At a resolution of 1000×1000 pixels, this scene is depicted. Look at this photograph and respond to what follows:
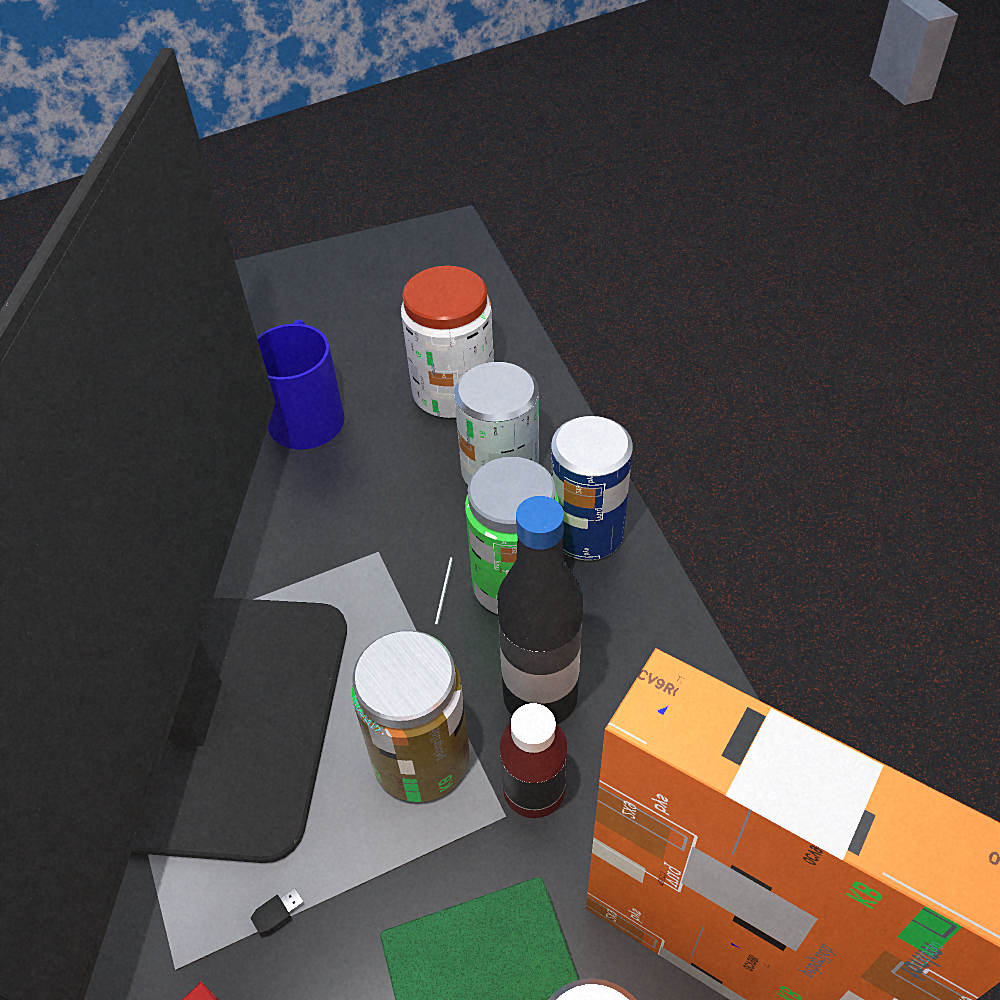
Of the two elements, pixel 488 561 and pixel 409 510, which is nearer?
pixel 488 561

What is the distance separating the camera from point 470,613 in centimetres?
85.7

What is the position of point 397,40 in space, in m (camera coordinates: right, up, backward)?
(-0.331, 1.486, -3.242)

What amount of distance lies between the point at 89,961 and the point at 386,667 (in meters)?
0.24

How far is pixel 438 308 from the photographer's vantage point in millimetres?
912

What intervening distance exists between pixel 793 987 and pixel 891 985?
0.09 metres

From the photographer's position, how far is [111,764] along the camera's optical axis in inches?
23.48

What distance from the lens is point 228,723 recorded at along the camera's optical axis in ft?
2.57

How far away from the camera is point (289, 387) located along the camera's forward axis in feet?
3.02

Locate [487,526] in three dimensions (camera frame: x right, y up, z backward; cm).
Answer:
(-1.0, -2.0, -76.4)

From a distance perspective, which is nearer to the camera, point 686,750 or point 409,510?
point 686,750

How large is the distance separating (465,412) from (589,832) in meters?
0.36

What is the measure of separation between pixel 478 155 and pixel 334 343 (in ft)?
6.96

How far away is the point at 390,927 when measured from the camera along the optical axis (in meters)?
0.69

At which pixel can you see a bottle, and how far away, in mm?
(533,762), 680 mm

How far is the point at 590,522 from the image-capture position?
0.84 metres

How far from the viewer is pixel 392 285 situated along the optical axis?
114.3 centimetres

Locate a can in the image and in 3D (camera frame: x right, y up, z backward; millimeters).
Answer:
[592,484], at (74, 12, -804)

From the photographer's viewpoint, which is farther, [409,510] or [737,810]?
[409,510]
